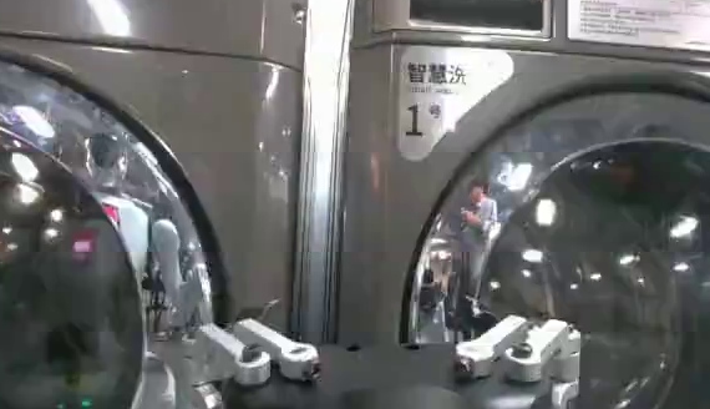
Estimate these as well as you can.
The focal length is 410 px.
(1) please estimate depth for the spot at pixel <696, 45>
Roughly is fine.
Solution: Approx. 486 mm
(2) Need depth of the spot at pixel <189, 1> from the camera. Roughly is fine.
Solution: Approx. 447 mm
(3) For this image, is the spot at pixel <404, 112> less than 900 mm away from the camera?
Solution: Yes
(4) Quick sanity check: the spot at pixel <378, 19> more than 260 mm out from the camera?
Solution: Yes
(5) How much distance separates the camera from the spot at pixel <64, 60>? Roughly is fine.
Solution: Approx. 422 mm
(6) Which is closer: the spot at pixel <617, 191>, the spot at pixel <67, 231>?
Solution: The spot at pixel <67, 231>
